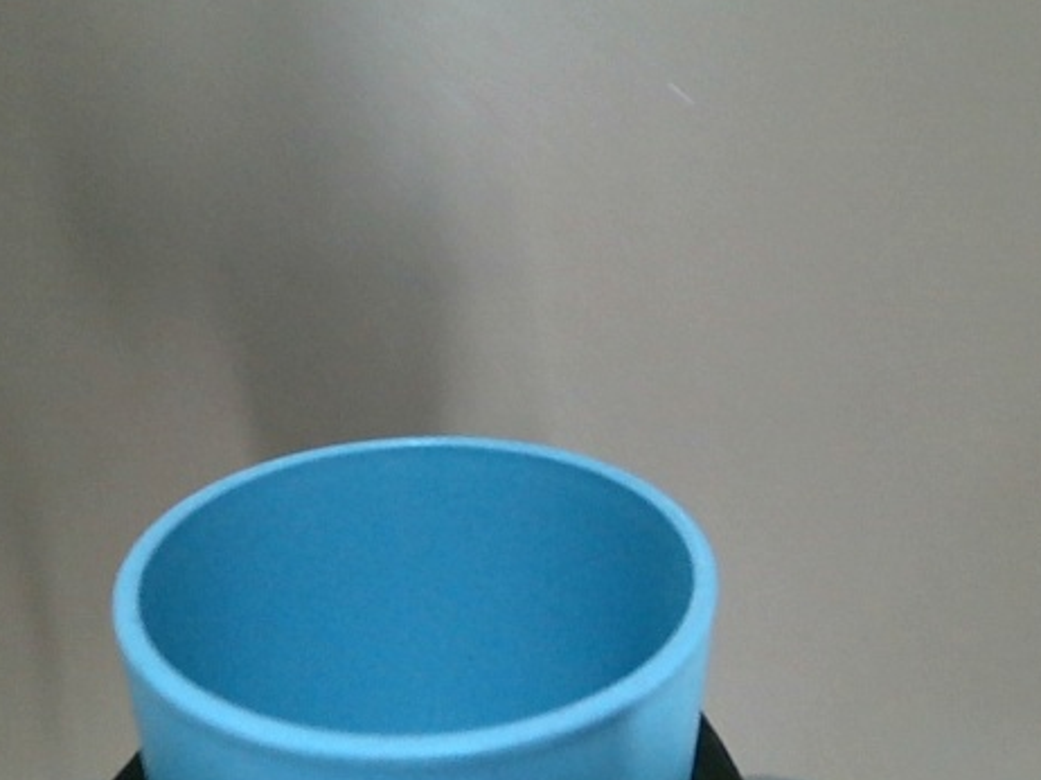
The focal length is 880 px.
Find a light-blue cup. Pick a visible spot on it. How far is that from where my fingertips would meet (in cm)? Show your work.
Where the fingertips would meet: at (441, 747), depth ≈ 16.4 cm
Light-blue cup: at (415, 657), depth ≈ 16.6 cm
Forward = object depth − fingertip depth = 16.6 − 16.4 = 0.2 cm
Right of the fingertips ≈ -0.5 cm
Down from the fingertips ≈ -1.6 cm
Total distance = √(forward² + right² + down²) = √(0.2² + (-0.5)² + (-1.6)²) = 1.7 cm
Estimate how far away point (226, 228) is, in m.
0.31
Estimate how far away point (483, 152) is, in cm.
31.4
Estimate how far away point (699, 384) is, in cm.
32.4
